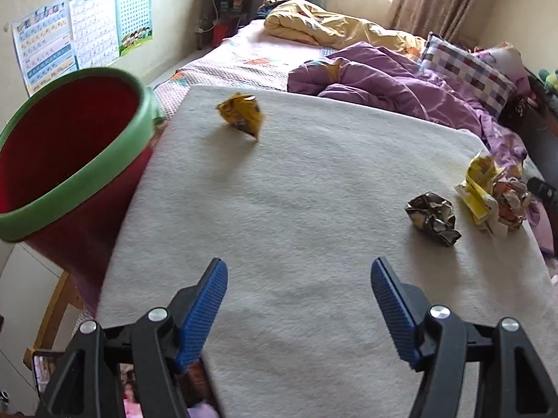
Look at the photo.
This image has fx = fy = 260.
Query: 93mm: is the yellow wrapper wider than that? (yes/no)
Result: No.
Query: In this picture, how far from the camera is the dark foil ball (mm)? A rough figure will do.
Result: Approximately 227mm.
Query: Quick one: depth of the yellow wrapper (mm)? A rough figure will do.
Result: Approximately 265mm.
